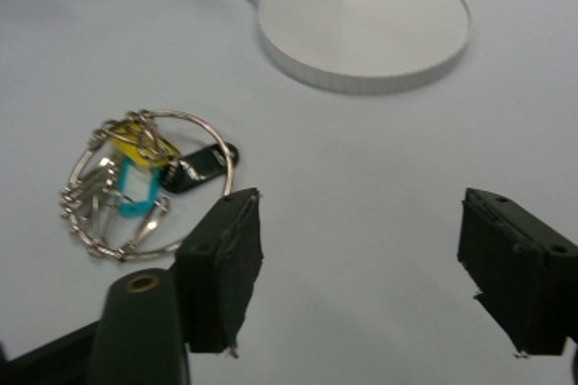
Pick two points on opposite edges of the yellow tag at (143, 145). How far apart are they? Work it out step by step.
Real span ≈ 3.5 cm
Edge pixels: (118, 125), (165, 163)
Apparent span = √((165 - 118)² + (163 - 125)²) = 60 px
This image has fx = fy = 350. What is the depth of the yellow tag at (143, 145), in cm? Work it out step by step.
Distance from the camera = focal length × real span / apparent span = 350 × 3.5 / 60 = 20.4 cm
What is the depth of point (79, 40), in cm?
27.5
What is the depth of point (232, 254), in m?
0.074
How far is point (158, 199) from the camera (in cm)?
19.3
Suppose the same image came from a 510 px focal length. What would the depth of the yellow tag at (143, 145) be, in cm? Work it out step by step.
Distance from the camera = focal length × real span / apparent span = 510 × 3.5 / 60 = 29.8 cm
